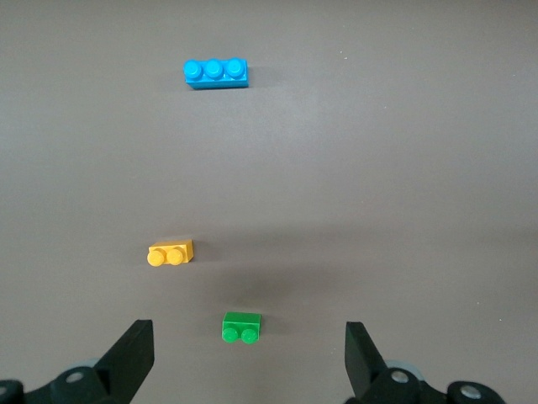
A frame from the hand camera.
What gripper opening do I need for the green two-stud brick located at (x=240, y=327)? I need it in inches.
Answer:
2.5 inches, roughly.
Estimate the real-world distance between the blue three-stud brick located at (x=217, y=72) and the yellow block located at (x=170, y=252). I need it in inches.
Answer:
Roughly 11.3 inches.
